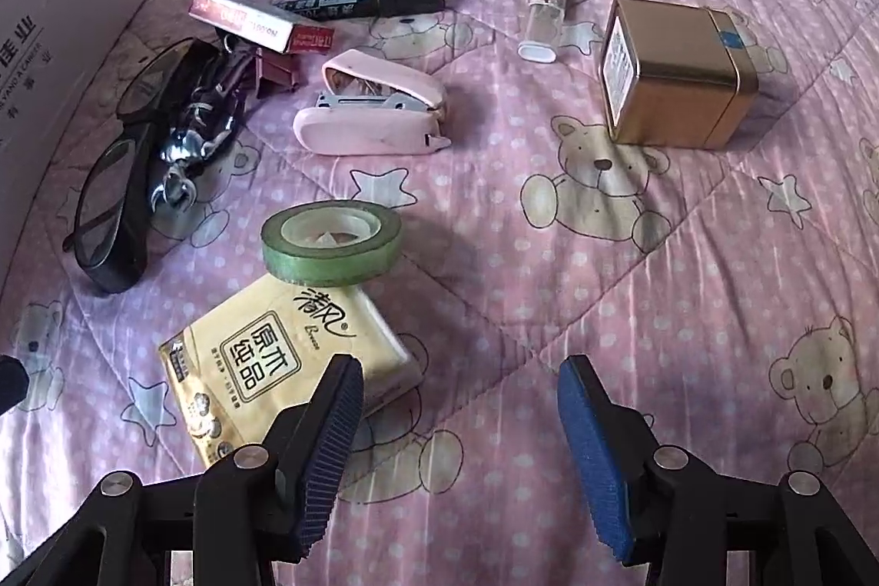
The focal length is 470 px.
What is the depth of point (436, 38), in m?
0.216
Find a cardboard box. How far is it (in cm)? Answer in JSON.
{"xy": [681, 82], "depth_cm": 14.8}
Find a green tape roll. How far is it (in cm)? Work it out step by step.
Location: (335, 242)
Edges: (263, 246), (400, 241)
Span in pixels = √((400 − 263)² + (246 − 241)²) = 137 px
Physical span ≈ 4.4 cm
Distance = focal length × physical span / span in pixels = 470 × 4.4 / 137 = 15.1 cm
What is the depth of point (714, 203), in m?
0.171
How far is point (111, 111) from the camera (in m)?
0.223
